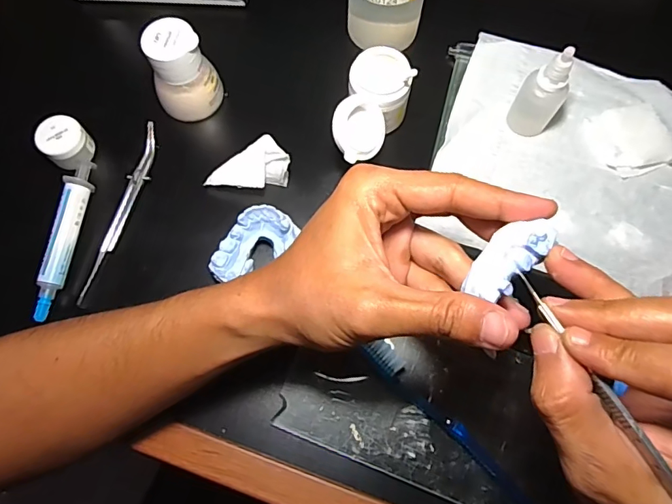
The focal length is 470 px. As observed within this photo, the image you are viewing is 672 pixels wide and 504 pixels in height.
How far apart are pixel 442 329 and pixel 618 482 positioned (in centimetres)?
8.4

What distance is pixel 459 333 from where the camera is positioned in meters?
0.19

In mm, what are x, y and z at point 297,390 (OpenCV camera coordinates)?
(-25, 91, 308)

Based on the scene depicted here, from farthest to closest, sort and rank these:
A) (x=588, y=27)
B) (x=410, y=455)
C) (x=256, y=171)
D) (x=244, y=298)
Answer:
1. (x=588, y=27)
2. (x=256, y=171)
3. (x=410, y=455)
4. (x=244, y=298)

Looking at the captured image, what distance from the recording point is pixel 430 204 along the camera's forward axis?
8.67 inches

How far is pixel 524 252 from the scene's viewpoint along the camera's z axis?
20.6cm

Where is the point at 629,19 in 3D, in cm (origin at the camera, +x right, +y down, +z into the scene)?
(28.9, -23.0, 46.4)

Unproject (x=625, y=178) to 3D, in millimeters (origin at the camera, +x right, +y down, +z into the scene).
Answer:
(213, -54, 346)

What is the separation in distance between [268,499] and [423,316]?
0.17 metres

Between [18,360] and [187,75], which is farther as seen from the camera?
[187,75]

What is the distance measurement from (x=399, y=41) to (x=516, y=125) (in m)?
0.12

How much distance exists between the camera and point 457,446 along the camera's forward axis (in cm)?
29.5

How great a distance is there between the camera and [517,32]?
1.638ft

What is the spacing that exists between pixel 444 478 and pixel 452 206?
175 millimetres

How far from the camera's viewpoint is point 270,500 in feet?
0.94

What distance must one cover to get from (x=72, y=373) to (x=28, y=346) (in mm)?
30

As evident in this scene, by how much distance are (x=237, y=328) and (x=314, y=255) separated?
0.179 feet

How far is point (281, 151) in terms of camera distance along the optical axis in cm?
33.6

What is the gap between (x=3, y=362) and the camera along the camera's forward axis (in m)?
0.24

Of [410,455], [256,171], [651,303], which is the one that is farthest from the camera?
[256,171]

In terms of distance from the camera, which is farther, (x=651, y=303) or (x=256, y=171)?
(x=256, y=171)

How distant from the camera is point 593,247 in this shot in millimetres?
328

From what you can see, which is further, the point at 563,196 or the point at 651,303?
the point at 563,196
